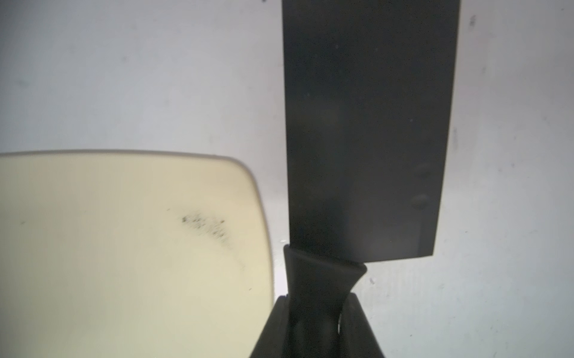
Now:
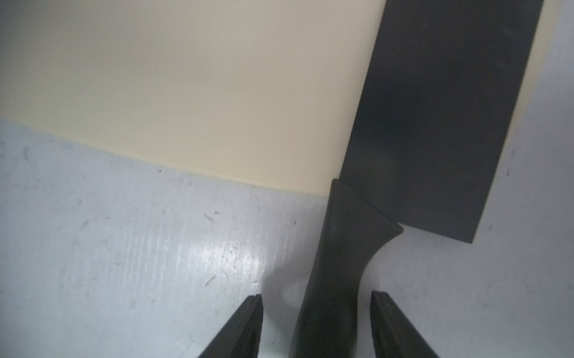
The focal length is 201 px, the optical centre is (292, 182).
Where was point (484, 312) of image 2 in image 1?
out of view
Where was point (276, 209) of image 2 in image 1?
out of view
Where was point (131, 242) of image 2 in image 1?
out of view
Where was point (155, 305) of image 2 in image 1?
out of view
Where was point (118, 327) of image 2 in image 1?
out of view
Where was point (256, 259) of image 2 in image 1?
out of view
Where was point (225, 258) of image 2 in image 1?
out of view
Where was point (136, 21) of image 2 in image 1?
[55, 333]
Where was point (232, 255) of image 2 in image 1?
out of view
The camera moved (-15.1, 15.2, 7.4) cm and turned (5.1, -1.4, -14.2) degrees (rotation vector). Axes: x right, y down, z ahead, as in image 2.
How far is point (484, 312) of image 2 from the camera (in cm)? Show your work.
Match in image 1: out of view, so can't triangulate
Depth: about 9.5 cm
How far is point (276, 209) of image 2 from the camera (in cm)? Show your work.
Match in image 1: out of view, so can't triangulate
Depth: about 9.6 cm
